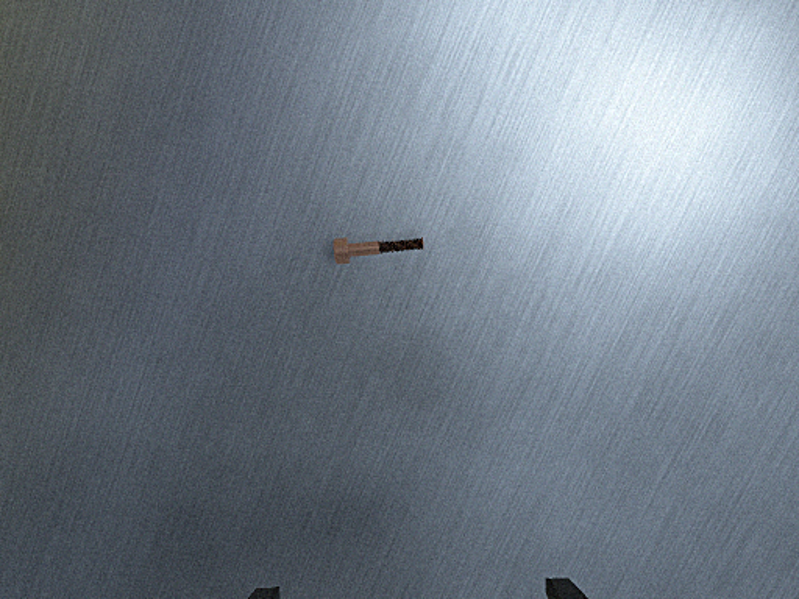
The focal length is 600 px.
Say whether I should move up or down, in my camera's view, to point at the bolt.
up
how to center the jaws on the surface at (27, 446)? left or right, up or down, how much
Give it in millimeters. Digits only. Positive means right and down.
(-149, -7)
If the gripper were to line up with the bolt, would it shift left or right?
left
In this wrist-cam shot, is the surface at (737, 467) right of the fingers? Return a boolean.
true
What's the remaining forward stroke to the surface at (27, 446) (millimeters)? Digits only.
77
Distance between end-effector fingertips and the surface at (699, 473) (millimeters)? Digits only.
140
